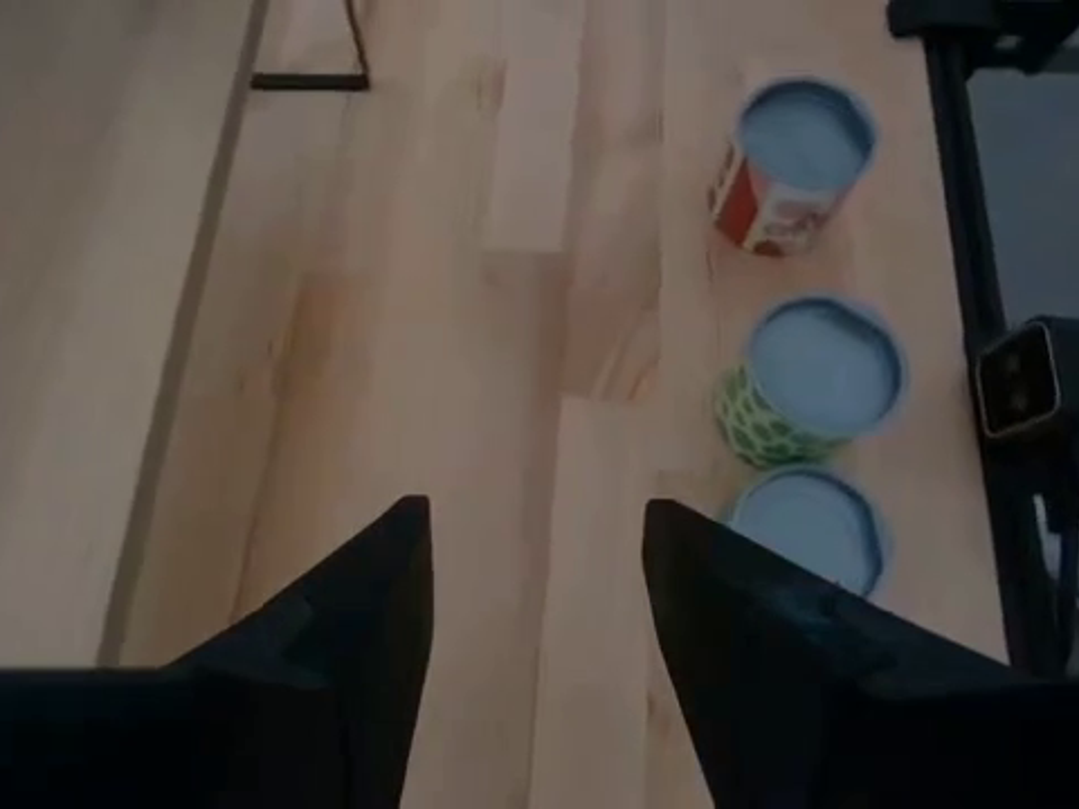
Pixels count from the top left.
How wide is the green-dotted can near column 810, row 394 from the gripper's point of view?
Answer: ~7.8 centimetres
Range to the small grey-topped metal can near column 801, row 513?
Answer: ~30.0 centimetres
